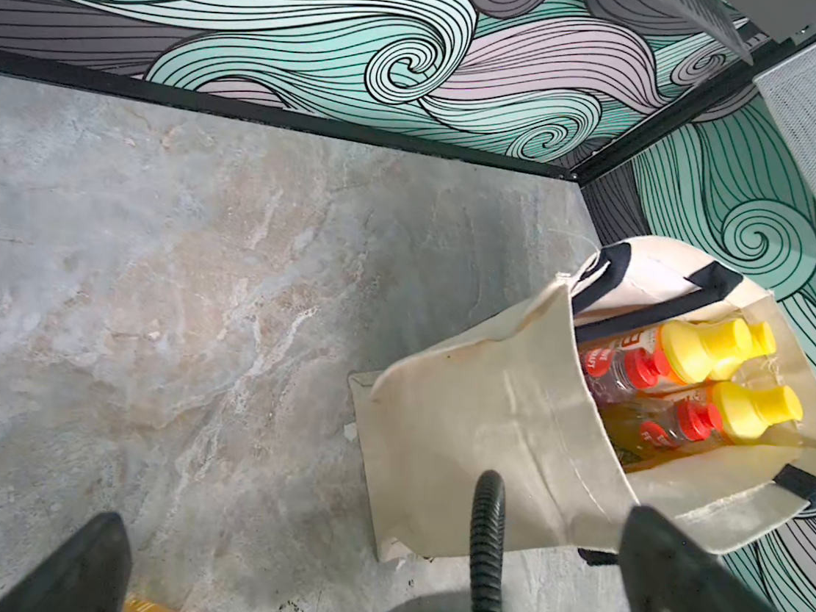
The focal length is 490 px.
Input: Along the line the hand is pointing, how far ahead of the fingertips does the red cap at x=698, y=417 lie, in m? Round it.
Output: About 0.25 m.
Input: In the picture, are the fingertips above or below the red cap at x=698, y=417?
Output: The fingertips appear below the red cap at x=698, y=417 in the picture.
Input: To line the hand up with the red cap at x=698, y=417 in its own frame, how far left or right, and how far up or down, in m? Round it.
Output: Move 0.28 m to the right and 0.22 m down.
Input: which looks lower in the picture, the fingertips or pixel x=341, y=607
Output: Pixel x=341, y=607 is lower in the picture.
